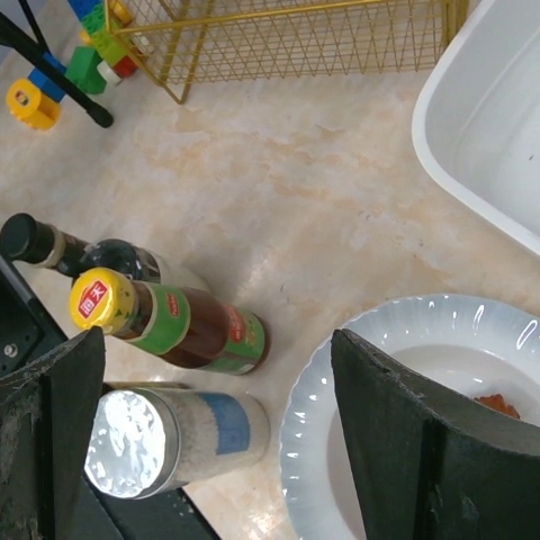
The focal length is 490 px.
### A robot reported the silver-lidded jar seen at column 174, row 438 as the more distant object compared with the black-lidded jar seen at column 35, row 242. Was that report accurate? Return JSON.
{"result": "no"}

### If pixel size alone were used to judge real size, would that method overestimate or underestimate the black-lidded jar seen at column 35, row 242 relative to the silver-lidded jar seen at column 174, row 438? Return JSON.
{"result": "underestimate"}

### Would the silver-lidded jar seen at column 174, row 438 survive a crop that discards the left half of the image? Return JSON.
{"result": "no"}

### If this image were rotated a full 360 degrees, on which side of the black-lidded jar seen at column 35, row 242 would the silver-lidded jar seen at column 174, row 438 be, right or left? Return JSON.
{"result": "right"}

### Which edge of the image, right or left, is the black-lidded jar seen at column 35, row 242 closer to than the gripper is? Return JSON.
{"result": "left"}

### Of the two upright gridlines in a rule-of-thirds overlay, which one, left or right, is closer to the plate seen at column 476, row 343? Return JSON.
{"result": "right"}

